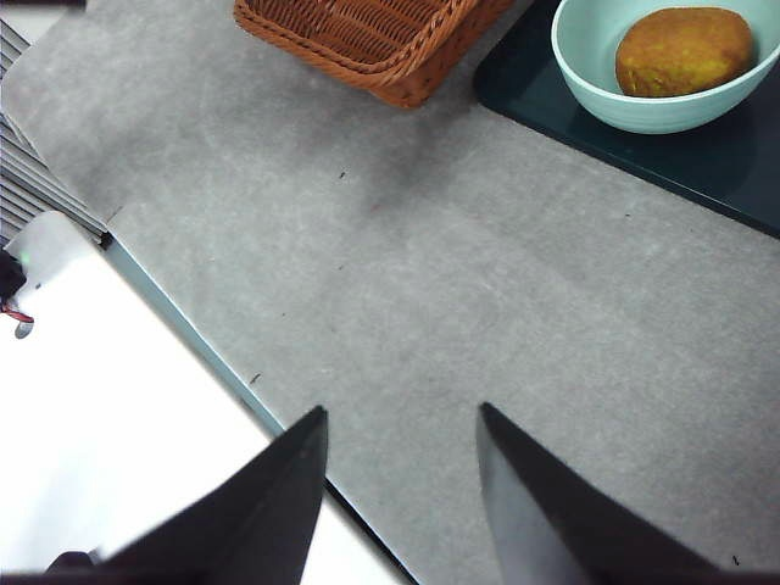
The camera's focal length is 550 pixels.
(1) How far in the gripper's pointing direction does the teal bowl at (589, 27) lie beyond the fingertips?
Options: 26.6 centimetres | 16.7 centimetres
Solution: 26.6 centimetres
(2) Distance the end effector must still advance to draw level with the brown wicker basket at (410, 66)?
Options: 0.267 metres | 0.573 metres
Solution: 0.267 metres
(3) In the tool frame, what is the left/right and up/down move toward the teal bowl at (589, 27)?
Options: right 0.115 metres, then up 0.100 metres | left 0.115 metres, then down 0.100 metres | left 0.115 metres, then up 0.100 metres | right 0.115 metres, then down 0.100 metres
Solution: right 0.115 metres, then up 0.100 metres
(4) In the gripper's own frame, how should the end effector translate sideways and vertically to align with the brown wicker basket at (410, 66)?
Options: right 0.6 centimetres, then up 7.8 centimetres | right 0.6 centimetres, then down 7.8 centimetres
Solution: right 0.6 centimetres, then up 7.8 centimetres
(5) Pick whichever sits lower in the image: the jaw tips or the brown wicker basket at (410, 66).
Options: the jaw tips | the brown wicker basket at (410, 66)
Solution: the jaw tips
